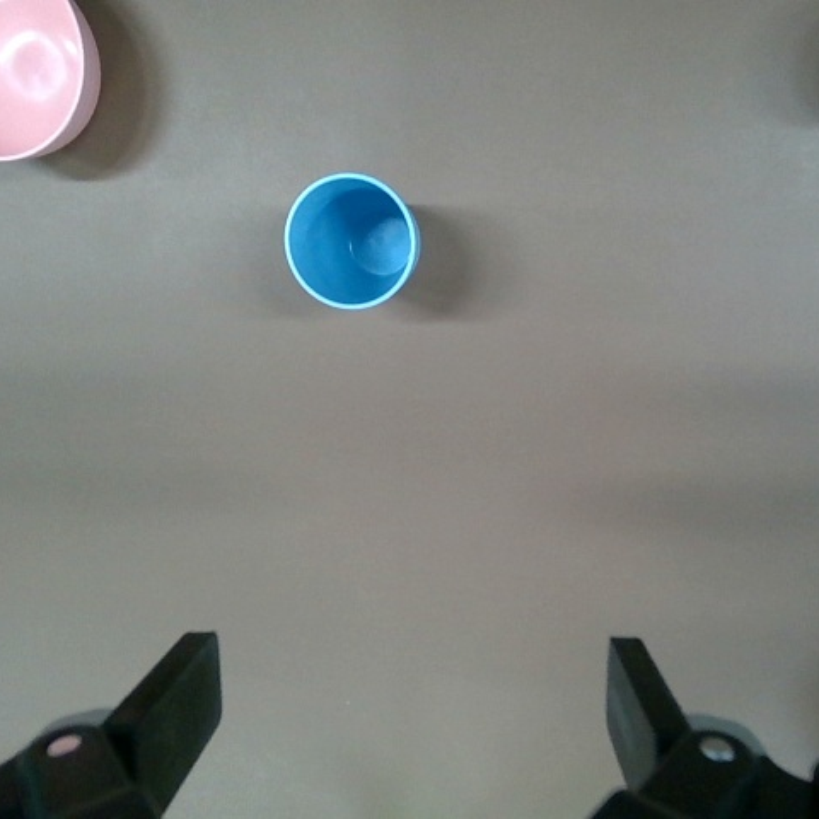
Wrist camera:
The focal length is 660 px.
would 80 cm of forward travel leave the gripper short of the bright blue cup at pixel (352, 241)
No.
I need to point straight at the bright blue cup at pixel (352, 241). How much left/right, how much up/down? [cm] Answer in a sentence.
The in-plane displacement between the gripper axis and the bright blue cup at pixel (352, 241) amounts to 6.8 cm to the left and 14.7 cm up.
